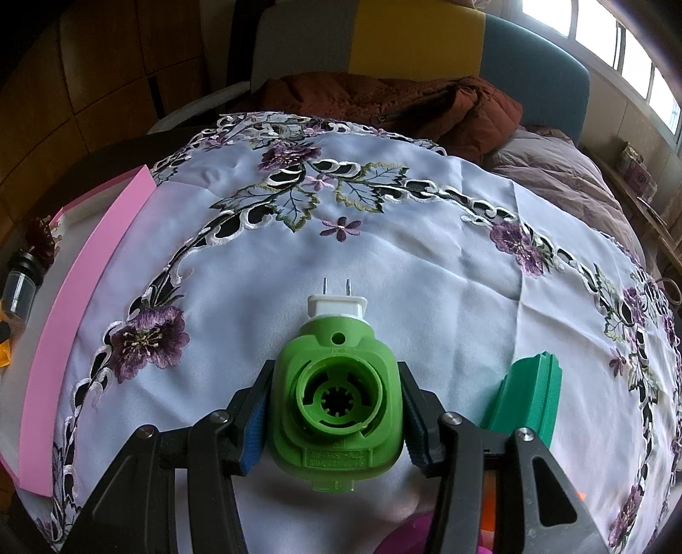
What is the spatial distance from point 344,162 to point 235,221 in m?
0.119

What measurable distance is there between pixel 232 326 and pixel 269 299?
0.025 metres

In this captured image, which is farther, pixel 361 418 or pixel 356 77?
pixel 356 77

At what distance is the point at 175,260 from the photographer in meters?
0.152

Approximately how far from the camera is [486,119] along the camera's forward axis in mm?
342

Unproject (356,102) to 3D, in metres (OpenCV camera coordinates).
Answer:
(0.046, -0.421, 0.449)

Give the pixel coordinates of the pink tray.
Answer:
[73,307]

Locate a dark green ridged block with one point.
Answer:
(527, 401)

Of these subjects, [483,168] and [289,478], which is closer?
[289,478]

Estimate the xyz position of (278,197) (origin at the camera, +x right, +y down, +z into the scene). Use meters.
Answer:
(-0.043, -0.078, 0.190)

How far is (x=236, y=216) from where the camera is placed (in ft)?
0.578

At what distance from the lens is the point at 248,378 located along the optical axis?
0.376 feet

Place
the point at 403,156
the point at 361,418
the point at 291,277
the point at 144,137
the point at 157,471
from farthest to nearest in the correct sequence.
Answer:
1. the point at 144,137
2. the point at 403,156
3. the point at 291,277
4. the point at 361,418
5. the point at 157,471

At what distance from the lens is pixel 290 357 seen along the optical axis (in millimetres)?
92

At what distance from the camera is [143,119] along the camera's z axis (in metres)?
0.693

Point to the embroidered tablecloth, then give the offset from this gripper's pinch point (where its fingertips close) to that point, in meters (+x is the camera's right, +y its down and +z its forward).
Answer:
[384, 264], offset (0.028, -0.056, 0.026)

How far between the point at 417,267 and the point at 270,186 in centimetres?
13.4

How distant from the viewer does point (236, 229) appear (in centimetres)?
16.8

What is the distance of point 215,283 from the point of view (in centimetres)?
14.2

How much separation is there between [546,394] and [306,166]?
24.2 cm
